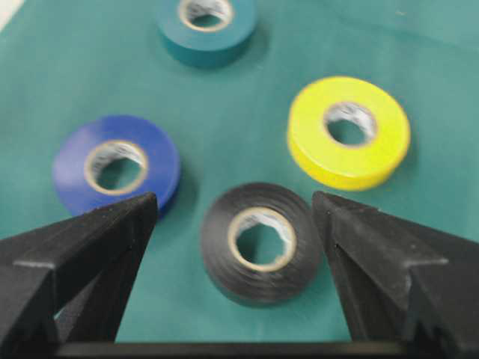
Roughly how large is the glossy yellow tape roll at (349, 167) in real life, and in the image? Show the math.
Real span: about 7.5 cm
Edge pixels: (288, 127), (409, 140)
Span in pixels = sqrt((409 - 288)^2 + (140 - 127)^2) = 122 px
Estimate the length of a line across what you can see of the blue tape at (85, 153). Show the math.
Real span: about 7.3 cm
Edge pixels: (53, 168), (179, 159)
Span in pixels = sqrt((179 - 53)^2 + (168 - 159)^2) = 126 px
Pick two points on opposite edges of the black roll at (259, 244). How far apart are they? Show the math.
Real span: about 6.9 cm
Edge pixels: (242, 185), (277, 302)
Span in pixels = sqrt((277 - 242)^2 + (302 - 185)^2) = 122 px
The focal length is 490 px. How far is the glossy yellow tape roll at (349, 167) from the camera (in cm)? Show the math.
Distance = focal length * real span / span in pixels = 490 * 7.5 / 122 = 30.1 cm
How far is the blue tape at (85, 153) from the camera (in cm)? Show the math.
Distance = focal length * real span / span in pixels = 490 * 7.3 / 126 = 28.4 cm
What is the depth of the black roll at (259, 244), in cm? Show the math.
Distance = focal length * real span / span in pixels = 490 * 6.9 / 122 = 27.7 cm
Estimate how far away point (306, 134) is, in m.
0.299
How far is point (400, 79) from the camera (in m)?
0.343
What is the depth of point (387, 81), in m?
0.342
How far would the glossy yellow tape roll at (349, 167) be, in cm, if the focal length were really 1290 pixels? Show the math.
Distance = focal length * real span / span in pixels = 1290 * 7.5 / 122 = 79.3 cm
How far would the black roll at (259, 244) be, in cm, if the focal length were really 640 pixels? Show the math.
Distance = focal length * real span / span in pixels = 640 * 6.9 / 122 = 36.2 cm
